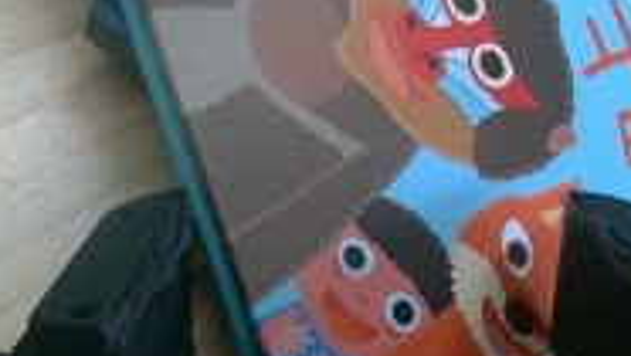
From the lens, point (276,266) is about 0.09 m away.
From the viewpoint of this photo, point (1,8) is 0.12 m away.
The camera sees point (18,222) at a depth of 0.11 m.
Measured from the camera, point (608,208) is 0.09 m away.
Between point (432,123) and point (1,8), the distance is 0.07 m.
The camera is separated from point (432,123) by 0.10 m.
